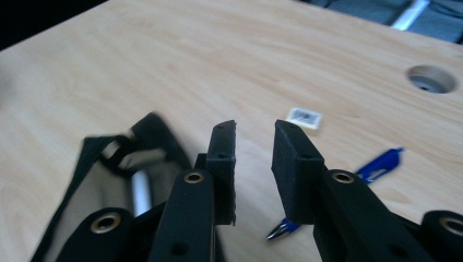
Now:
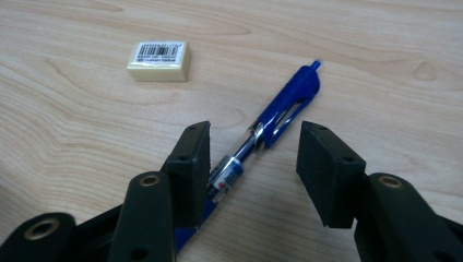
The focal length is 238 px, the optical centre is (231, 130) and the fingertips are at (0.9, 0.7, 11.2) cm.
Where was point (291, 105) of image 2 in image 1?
[378, 169]
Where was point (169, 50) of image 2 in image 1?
[311, 117]
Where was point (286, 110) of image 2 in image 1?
[375, 171]
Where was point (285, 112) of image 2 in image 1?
[373, 172]
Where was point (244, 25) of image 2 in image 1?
[355, 111]
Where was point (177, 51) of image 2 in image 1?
[316, 119]
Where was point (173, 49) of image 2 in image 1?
[313, 117]
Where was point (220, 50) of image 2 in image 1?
[338, 123]
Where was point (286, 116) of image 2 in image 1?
[373, 174]
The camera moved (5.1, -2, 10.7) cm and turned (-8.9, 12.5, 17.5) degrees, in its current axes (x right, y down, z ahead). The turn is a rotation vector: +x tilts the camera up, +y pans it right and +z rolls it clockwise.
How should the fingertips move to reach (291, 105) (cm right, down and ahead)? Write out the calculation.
Match in image 1: (378, 169)
Lens distortion: small, but the shift is too small to rely on once the turn is undone
Depth by eye: about 12.0 cm
Right of the camera = (x - centre x) * depth / focal length = (291 - 231) * 12.0 / 238 = 3.0 cm
Down from the camera = (y - centre y) * depth / focal length = (105 - 130) * 12.0 / 238 = -1.3 cm
From the fingertips = (right, down, depth) - fingertips = (3.0, -1.3, 12.0) - (0.9, 0.7, 11.2) = (2.1, -2.0, 0.8) cm
Is that point where the fingertips would close? maybe
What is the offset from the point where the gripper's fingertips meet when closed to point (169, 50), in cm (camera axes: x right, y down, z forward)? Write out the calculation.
Match in image 1: (311, 117)
Lens distortion: small
Without the rotation = (311, 117) rotated by (8.9, -12.5, -17.5) degrees = (245, 66)
Shift in x = 245 - 169 = 76 px
Pixels from centre = 245 - 231 = 14 px
Depth = (focal length * move right - pixels from centre * move ahead) / shift = (238 * 5.1 - 14 * 10.7) / 76 = (1213.8 - 149.8) / 76 = 1064 / 76 = 14.0 cm
Right of the camera = (x - centre x) * depth / focal length = (169 - 231) * 14.0 / 238 = -3.6 cm
Down from the camera = (y - centre y) * depth / focal length = (50 - 130) * 14.0 / 238 = -4.7 cm
From the fingertips = (right, down, depth) - fingertips = (-3.6, -4.7, 14.0) - (0.9, 0.7, 11.2) = (-4.5, -5.4, 2.8) cm
Is that point where the fingertips would close? no
